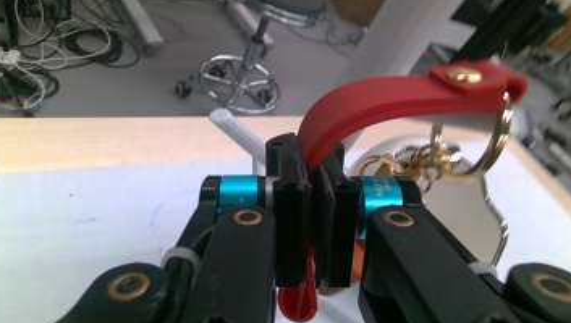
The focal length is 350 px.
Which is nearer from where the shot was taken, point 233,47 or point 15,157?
point 15,157

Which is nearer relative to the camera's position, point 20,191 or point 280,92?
point 20,191

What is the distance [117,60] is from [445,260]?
4.880 ft

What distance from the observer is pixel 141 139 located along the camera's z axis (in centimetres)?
31.9

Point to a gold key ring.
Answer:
(486, 141)

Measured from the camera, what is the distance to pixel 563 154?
2.585 m

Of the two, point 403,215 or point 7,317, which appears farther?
point 7,317

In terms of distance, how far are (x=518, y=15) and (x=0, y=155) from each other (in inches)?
57.48

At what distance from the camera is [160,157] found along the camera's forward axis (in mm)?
312

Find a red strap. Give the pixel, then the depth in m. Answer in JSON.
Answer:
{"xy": [389, 105], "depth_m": 0.091}

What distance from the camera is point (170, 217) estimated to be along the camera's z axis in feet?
0.906

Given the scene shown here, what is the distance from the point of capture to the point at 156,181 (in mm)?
292

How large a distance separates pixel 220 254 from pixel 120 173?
0.829 ft

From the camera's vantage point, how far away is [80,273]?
22.4 centimetres

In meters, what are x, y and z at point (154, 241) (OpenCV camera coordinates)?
(-0.098, 0.060, 0.258)

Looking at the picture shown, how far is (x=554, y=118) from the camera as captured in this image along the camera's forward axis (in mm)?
2972

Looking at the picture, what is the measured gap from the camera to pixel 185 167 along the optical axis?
1.029 feet

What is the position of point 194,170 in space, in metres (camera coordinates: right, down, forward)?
(-0.082, 0.008, 0.316)

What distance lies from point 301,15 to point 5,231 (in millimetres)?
922
